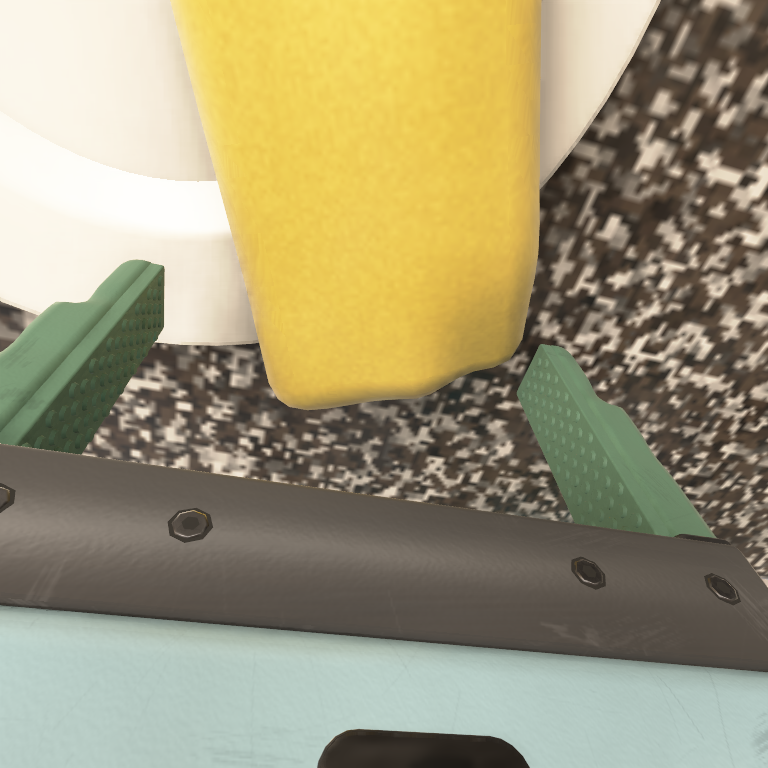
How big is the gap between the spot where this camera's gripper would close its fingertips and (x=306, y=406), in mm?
27

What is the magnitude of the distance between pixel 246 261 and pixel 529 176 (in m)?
0.077

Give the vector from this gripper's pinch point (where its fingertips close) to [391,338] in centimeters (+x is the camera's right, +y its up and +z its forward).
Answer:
(1.0, -0.2, -1.0)

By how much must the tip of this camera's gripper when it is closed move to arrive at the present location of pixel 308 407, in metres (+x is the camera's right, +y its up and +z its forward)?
(-0.016, -0.022, 0.005)

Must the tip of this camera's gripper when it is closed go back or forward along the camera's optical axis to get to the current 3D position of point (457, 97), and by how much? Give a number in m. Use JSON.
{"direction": "back", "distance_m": 0.040}

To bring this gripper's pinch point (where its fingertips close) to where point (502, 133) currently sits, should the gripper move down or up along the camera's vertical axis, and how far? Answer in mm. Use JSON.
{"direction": "up", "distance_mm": 43}

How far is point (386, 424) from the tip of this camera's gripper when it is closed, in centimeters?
7.9

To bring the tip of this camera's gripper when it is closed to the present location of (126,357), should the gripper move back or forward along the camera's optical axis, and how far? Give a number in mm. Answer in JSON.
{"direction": "back", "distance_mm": 35}

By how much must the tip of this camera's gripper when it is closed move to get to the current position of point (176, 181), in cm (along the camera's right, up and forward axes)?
(-5.6, 4.8, 0.4)

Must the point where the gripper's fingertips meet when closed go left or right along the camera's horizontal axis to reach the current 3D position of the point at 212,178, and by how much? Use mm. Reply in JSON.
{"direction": "left", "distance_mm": 45}

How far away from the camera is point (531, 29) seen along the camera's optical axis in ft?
0.361

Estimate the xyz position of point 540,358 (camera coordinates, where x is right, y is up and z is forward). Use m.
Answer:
(0.048, 0.008, 0.154)

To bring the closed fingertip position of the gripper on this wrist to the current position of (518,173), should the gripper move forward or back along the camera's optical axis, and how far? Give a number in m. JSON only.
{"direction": "back", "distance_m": 0.030}

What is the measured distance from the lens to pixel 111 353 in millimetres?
109

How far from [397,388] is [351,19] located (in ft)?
0.299

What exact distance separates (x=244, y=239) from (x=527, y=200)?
7.4 centimetres

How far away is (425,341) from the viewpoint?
0.142m

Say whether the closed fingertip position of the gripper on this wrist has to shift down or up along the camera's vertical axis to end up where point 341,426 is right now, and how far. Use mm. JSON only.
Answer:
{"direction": "down", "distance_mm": 33}

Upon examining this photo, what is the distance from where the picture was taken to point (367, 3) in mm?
106

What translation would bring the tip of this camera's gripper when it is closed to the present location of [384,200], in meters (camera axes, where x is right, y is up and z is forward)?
(0.008, 0.030, -0.029)
